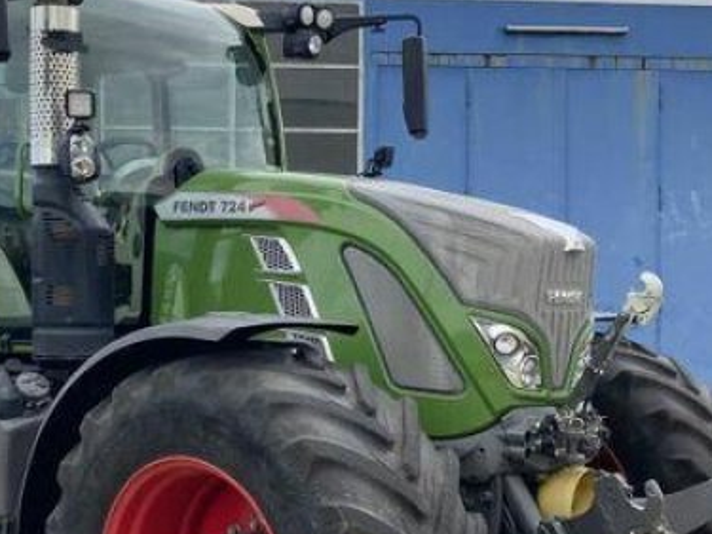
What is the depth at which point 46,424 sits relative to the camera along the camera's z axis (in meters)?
3.82

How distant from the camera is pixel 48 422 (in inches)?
150

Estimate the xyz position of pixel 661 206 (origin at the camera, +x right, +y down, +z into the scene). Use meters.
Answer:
(3.59, -0.71, 15.70)

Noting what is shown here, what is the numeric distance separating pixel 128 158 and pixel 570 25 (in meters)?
11.8

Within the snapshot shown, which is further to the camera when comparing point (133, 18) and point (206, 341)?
point (133, 18)

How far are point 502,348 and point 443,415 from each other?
0.87 ft

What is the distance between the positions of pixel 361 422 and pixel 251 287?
101 cm

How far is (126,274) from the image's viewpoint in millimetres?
4386

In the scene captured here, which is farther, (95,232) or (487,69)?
(487,69)

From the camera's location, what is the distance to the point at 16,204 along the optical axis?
467cm

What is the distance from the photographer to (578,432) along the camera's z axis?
386 centimetres

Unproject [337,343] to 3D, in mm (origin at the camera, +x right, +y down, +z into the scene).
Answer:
(-58, 229, 3925)

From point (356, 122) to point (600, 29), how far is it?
10.1 feet

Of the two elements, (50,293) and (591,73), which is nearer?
(50,293)

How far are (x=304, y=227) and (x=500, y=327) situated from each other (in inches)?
26.2

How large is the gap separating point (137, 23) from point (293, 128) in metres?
10.4

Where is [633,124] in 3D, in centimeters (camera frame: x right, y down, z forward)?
(323, -166, 1561)

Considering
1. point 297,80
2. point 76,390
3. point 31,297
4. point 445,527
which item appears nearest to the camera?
point 445,527

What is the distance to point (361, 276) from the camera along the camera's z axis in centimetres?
390

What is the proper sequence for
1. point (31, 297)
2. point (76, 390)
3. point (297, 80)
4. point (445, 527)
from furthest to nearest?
point (297, 80)
point (31, 297)
point (76, 390)
point (445, 527)

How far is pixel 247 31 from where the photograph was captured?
17.4ft

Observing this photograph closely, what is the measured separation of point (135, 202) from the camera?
4453 mm

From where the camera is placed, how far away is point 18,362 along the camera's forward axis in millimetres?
4604
